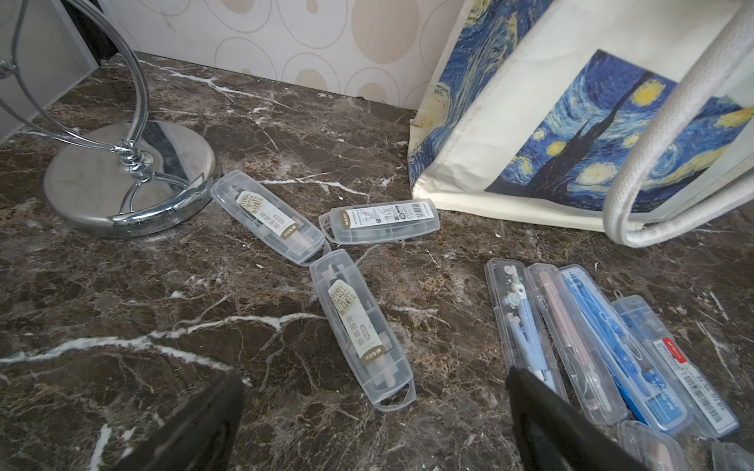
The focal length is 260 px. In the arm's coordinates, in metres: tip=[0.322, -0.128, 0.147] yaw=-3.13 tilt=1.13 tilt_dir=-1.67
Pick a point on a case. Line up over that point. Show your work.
Case: pixel (375, 357)
Spot straight below the gripper: (335, 418)
Error right in the image ≈ 0.027 m
Error up in the image ≈ 0.038 m
Image right, in the arm's axes = (cos(yaw), sin(yaw)) = (cos(-3.13), sin(-3.13)) = (-1.000, -0.012)
Image up, in the arm's axes = (-sin(yaw), cos(yaw)) = (0.012, -1.000)
Move = error right × image right + error up × image up = 0.027 × (-1.000, -0.012) + 0.038 × (0.012, -1.000) = (-0.027, -0.038) m
New position = tip + move = (0.322, -0.128) + (-0.027, -0.038) = (0.295, -0.166) m
Length of the move = √((-0.027)² + (-0.038)²) = 0.047 m
Lined up before moving (within 0.02 m)? 0.047 ≥ 0.02, so no
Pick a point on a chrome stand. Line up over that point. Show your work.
Chrome stand: pixel (127, 188)
Spot straight below the gripper: (335, 418)
Error right in the image ≈ -0.217 m
Error up in the image ≈ 0.170 m
Image right, in the arm's axes = (cos(yaw), sin(yaw)) = (cos(-3.13), sin(-3.13)) = (-1.000, -0.012)
Image up, in the arm's axes = (-sin(yaw), cos(yaw)) = (0.012, -1.000)
Move = error right × image right + error up × image up = -0.217 × (-1.000, -0.012) + 0.170 × (0.012, -1.000) = (0.219, -0.167) m
New position = tip + move = (0.322, -0.128) + (0.219, -0.167) = (0.541, -0.295) m
Length of the move = √(0.219² + (-0.167)²) = 0.275 m
Lined up before moving (within 0.02 m)? 0.275 ≥ 0.02, so no
